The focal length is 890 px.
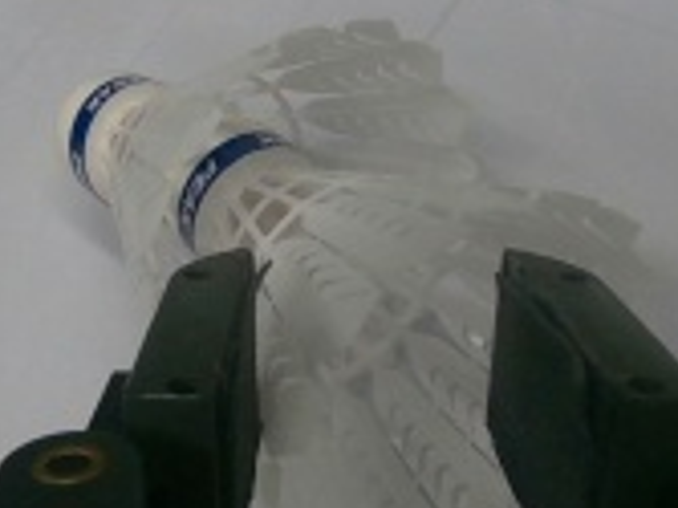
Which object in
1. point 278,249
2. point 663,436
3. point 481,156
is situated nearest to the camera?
point 663,436

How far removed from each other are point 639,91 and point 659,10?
1.8cm

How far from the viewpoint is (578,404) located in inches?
3.15

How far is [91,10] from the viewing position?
0.702ft

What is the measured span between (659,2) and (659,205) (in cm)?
4.3

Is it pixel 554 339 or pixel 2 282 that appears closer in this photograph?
pixel 554 339

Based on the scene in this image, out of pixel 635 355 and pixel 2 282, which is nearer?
pixel 635 355

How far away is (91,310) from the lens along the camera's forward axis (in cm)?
17.6

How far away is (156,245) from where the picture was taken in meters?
0.147

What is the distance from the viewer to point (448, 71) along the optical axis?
6.99 inches

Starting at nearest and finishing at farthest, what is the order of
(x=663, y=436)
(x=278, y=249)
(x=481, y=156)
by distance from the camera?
1. (x=663, y=436)
2. (x=278, y=249)
3. (x=481, y=156)

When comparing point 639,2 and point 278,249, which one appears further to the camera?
point 639,2

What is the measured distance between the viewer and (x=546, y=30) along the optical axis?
0.175 m

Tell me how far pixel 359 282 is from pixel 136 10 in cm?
12.3

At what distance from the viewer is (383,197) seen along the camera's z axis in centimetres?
12.3

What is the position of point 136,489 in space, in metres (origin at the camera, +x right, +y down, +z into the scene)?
(-0.016, 0.018, 0.067)

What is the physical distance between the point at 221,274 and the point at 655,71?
0.337ft

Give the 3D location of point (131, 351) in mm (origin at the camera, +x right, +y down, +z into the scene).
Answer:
(-40, 19, 169)

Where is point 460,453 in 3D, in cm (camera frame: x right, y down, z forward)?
(1.7, 2.9, 12.7)

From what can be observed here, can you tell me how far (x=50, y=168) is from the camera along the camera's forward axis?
0.195 m

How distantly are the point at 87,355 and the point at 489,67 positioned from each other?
0.318ft

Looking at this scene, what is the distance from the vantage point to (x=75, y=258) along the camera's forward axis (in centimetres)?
18.3
